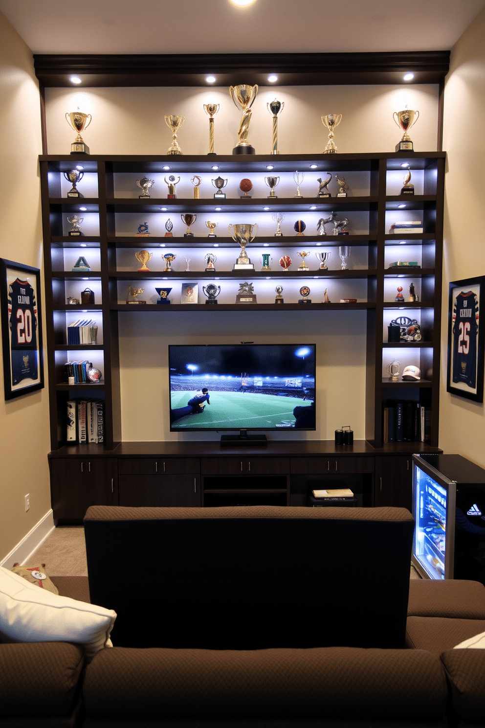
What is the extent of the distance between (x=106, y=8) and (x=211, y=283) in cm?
199

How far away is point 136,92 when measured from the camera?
403 centimetres

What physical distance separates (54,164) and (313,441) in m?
3.08

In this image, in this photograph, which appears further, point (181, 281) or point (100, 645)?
point (181, 281)

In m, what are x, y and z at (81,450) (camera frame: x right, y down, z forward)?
(-1.28, 0.69, 3.93)

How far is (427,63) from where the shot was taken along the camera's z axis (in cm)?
377

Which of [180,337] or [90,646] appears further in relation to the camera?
[180,337]

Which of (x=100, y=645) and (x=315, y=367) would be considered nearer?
(x=100, y=645)

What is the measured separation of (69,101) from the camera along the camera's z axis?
4012 mm

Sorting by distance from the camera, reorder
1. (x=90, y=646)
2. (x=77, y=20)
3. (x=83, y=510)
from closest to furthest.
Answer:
(x=90, y=646), (x=77, y=20), (x=83, y=510)

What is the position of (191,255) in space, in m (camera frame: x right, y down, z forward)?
(-0.43, -0.92, 4.18)

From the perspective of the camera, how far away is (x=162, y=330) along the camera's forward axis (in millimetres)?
4230

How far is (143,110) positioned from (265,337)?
2.12 meters

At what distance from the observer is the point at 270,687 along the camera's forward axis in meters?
1.08

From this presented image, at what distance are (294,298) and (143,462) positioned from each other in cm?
183

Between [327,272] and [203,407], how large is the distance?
149cm

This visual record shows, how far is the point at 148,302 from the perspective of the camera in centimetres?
418

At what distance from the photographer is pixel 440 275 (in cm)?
387

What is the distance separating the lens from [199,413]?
13.5 feet

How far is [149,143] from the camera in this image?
4.07 meters

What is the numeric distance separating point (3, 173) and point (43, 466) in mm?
2098

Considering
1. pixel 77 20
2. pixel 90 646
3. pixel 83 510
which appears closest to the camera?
pixel 90 646

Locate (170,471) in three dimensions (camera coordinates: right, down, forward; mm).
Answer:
(-562, 842, 3861)
